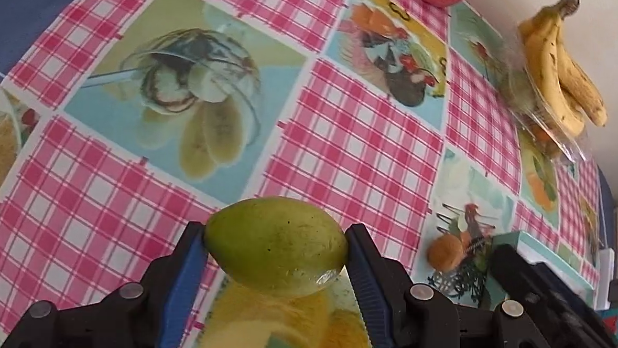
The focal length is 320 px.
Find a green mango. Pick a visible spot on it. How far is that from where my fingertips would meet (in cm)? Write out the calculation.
Where the fingertips would meet: pixel (271, 228), depth: about 13.1 cm
Green mango: pixel (280, 246), depth: about 10.0 cm
Forward = object depth - fingertip depth = 10.0 - 13.1 = -3.1 cm
Right of the fingertips: about 0.3 cm
Down from the fingertips: about -0.2 cm
Distance = sqrt(forward^2 + right^2 + down^2) = sqrt((-3.1)^2 + 0.3^2 + (-0.2)^2) = 3.1 cm
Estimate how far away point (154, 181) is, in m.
0.160
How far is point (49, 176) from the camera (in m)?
0.141
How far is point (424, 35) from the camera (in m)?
0.275
